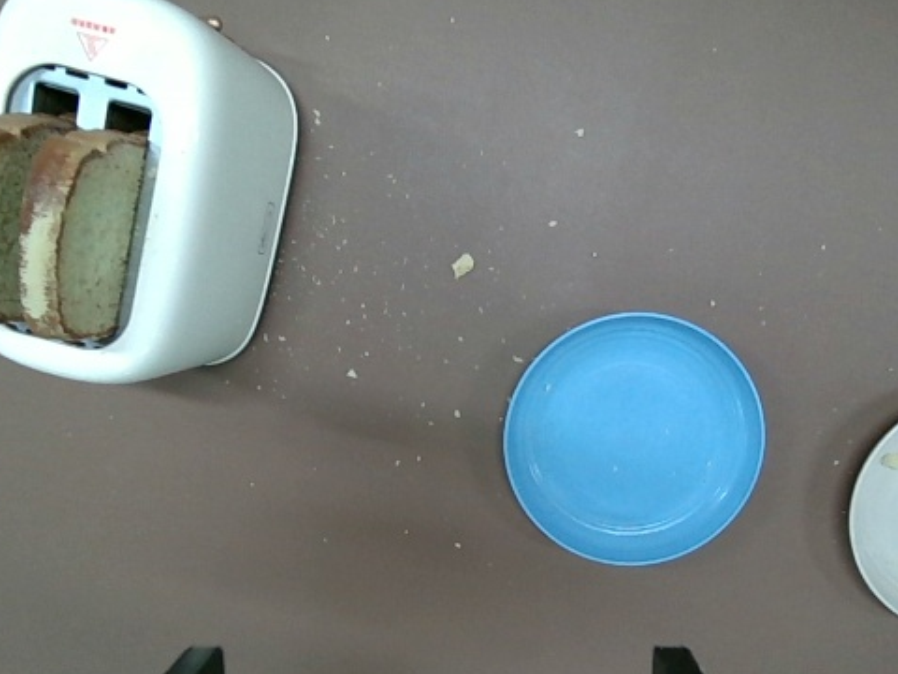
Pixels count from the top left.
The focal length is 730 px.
Of the two sideways gaps around the toaster, is the gap to the left border the smaller one?
(a) yes
(b) no
(a)
Suppose another picture is butted against this photo's left edge. Is the toaster nearer that shared border than the opposite edge?
(a) yes
(b) no
(a)
As a diptych made by cutting this image in two, which panel omits the plate at (637, 412), right or left?
(a) left
(b) right
(a)
